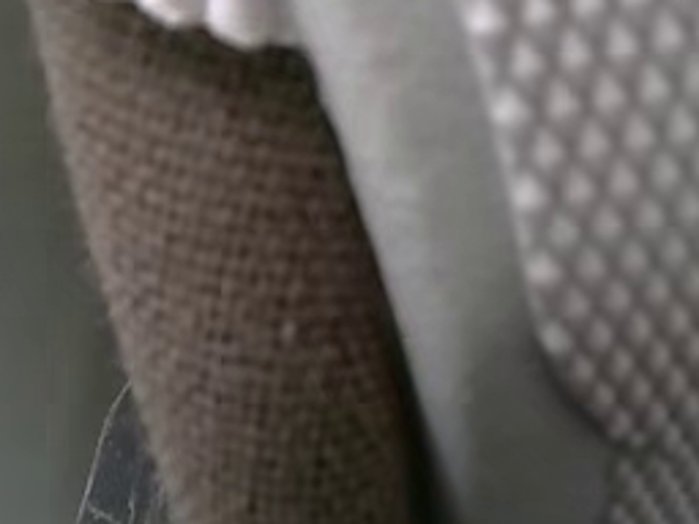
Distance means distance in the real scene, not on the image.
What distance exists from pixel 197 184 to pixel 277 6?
0.037 feet

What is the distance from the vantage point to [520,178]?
2.41 inches

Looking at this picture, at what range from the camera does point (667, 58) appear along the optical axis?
0.198ft

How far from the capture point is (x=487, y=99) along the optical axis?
6.0cm

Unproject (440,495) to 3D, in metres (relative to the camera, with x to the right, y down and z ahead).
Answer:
(0.005, 0.013, 0.062)

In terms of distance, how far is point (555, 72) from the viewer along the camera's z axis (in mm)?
60

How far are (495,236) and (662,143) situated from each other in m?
0.011

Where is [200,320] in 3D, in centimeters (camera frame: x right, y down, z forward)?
(-0.8, 0.3, 6.1)

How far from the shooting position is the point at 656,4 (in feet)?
0.195

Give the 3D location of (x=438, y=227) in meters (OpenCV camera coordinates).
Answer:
(0.005, -0.002, 0.062)

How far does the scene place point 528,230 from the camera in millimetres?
62

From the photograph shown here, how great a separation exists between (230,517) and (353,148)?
0.071 ft

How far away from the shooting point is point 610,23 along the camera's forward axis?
60mm

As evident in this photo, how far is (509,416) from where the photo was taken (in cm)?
6.1

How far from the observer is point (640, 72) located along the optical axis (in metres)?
0.061

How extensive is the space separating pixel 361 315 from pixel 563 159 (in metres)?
0.015
